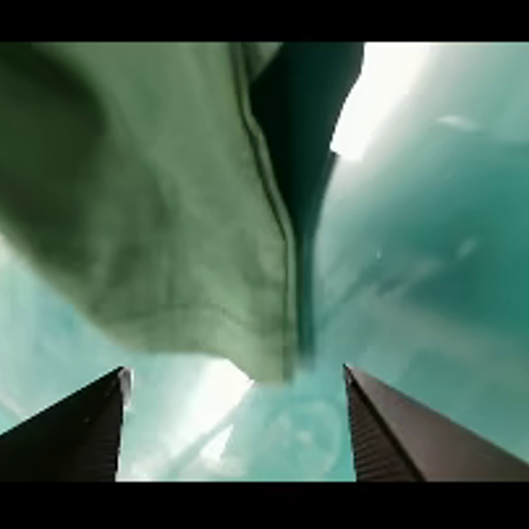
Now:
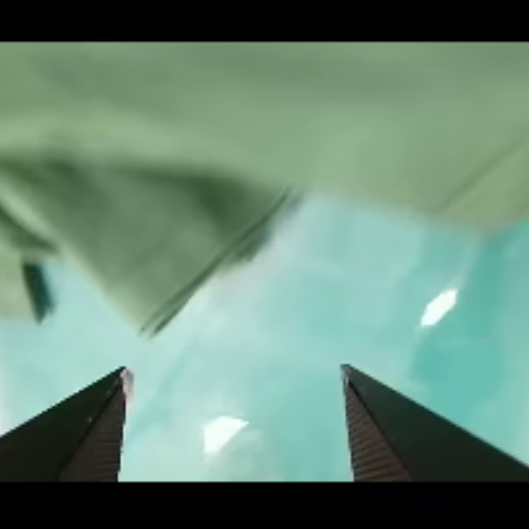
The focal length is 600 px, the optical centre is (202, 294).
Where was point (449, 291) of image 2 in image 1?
out of view
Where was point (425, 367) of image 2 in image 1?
out of view
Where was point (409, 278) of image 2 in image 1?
out of view
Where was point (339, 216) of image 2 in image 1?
out of view
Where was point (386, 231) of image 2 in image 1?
out of view
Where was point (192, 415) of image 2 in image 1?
out of view
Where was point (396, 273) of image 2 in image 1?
out of view
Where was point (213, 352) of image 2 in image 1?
out of view
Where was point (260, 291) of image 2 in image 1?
out of view
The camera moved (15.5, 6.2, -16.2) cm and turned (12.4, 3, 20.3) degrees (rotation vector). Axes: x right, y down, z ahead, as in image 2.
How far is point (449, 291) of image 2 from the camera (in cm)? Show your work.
In image 1: out of view, so can't triangulate
Estimated depth ≈ 28.2 cm
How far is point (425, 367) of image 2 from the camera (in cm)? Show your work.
In image 1: out of view, so can't triangulate
Estimated depth ≈ 30.4 cm
